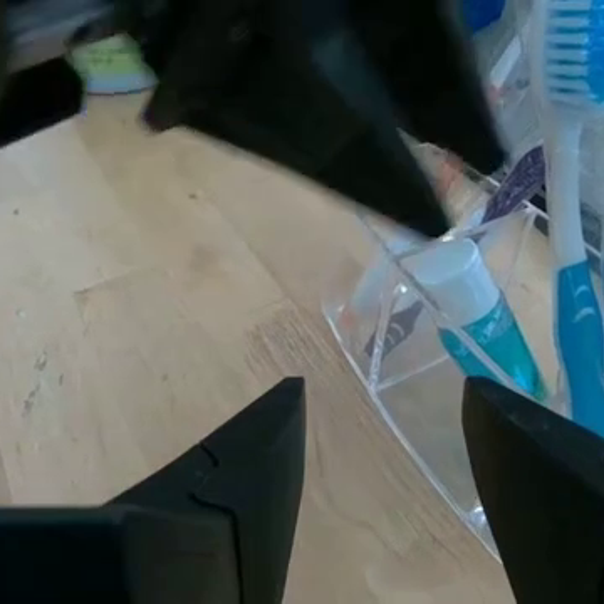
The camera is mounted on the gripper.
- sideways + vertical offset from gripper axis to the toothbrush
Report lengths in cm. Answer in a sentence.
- The move is 3.7 centimetres right and 6.5 centimetres up.
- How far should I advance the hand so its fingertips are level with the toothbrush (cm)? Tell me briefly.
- About 1.8 centimetres along the axis.
